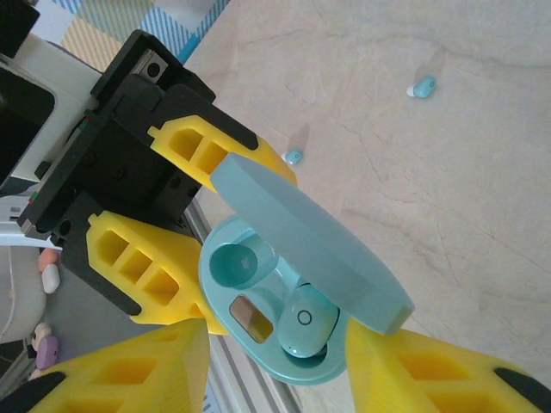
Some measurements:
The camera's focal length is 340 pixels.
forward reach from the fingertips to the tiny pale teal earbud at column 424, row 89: 11.2 inches
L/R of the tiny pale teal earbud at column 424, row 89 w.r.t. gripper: right
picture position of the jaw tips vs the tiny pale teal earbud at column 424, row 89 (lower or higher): lower
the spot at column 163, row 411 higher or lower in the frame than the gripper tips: lower
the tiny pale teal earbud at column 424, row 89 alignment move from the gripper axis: right by 5.8 inches / up by 1.2 inches
